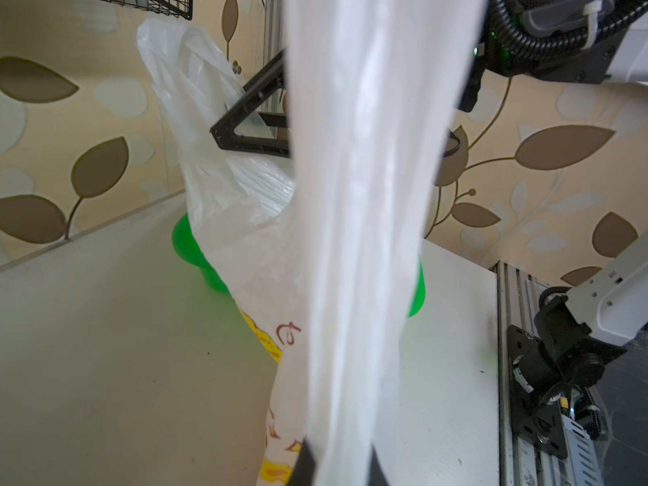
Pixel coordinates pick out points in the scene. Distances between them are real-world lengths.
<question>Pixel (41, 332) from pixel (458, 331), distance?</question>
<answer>about 608 mm</answer>
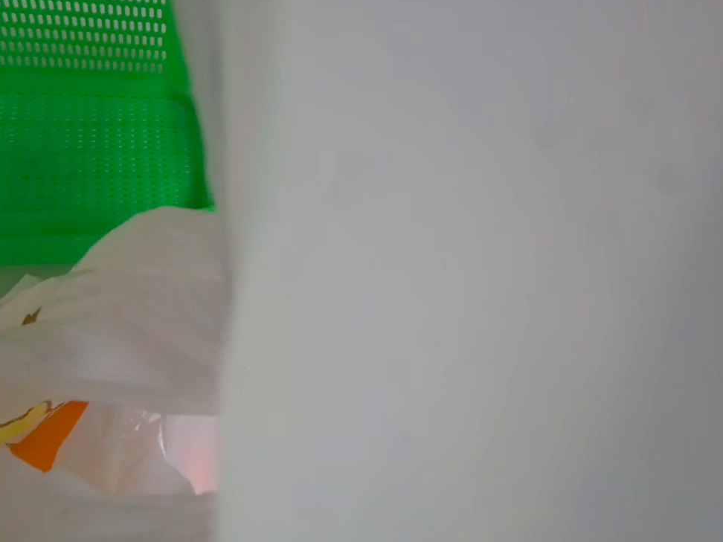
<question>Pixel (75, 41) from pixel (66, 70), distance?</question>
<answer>about 29 mm</answer>
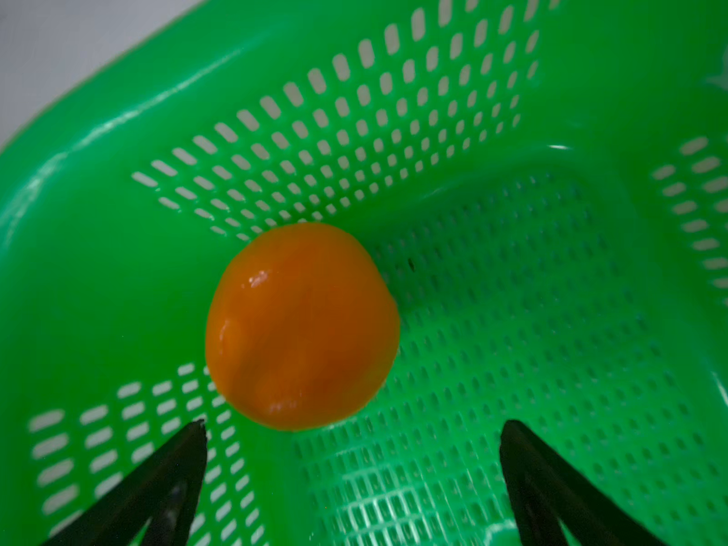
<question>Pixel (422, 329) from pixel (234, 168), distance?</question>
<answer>about 105 mm</answer>
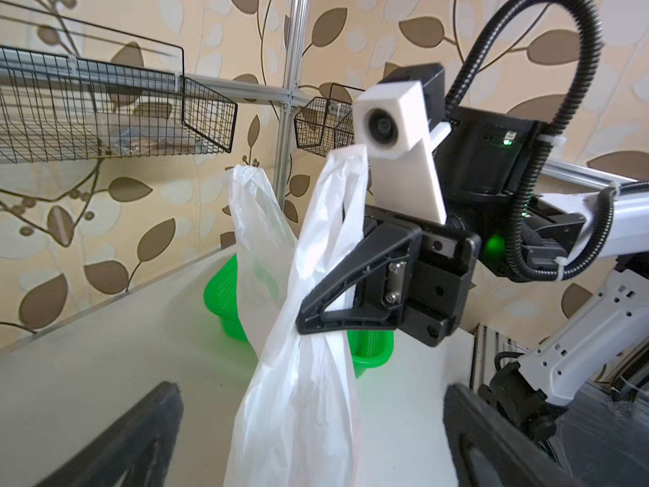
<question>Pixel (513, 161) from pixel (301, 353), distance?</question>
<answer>about 198 mm</answer>
